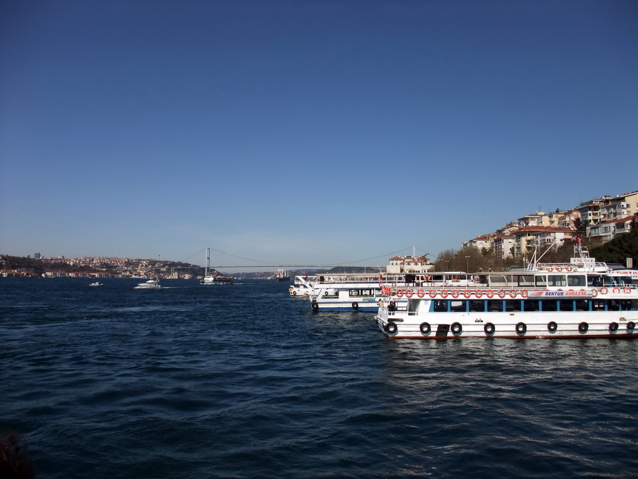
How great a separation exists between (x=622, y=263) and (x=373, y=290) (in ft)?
120

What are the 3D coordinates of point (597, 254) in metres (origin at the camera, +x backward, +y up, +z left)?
(-65.94, -2.19, -40.05)

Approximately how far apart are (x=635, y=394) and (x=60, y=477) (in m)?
17.3

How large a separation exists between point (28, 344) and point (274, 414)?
788 inches

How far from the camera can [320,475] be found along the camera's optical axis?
9430mm

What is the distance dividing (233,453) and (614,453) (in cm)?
882

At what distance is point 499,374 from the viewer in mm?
18312

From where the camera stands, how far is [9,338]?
1110 inches

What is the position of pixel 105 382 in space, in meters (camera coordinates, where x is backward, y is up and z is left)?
(-17.19, -5.35, 7.99)

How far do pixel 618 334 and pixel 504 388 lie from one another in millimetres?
15066

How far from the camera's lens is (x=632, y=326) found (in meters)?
26.6

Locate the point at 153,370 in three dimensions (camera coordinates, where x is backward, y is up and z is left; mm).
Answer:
(-19281, -5483, 6948)

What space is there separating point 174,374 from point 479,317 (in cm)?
1734

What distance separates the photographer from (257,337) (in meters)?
29.6

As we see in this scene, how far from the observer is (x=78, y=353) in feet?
77.0

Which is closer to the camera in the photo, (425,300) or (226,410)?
(226,410)

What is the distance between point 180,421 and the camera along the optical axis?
12641 millimetres

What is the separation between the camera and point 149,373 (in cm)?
1856

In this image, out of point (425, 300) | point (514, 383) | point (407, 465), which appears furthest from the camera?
point (425, 300)

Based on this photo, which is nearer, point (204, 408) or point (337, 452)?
point (337, 452)

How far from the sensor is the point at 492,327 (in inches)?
1046

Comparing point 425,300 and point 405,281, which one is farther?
point 405,281

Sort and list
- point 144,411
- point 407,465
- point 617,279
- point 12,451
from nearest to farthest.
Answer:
point 12,451, point 407,465, point 144,411, point 617,279
